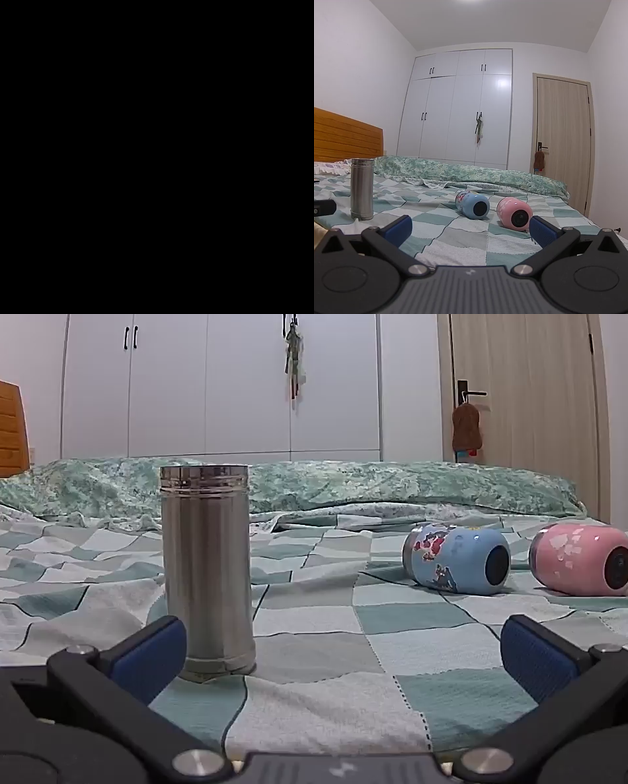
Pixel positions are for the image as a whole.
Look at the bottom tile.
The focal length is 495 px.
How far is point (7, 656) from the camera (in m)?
0.28
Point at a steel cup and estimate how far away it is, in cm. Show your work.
Pixel: (207, 569)
Opposite edges: (164, 573), (249, 571)
Size in the image = √((249 - 164)² + (573 - 571)²) = 85 px
True size ≈ 5.6 cm
Distance from the camera = focal length · true size / size in the image = 495 · 5.6 / 85 = 32.6 cm
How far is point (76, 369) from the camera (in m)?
2.29
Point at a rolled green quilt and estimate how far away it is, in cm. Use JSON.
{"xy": [347, 484], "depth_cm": 116.5}
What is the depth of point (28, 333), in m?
1.93
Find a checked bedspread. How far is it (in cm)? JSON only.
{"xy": [381, 652], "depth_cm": 34.7}
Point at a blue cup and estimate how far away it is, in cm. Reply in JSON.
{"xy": [456, 558], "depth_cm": 51.7}
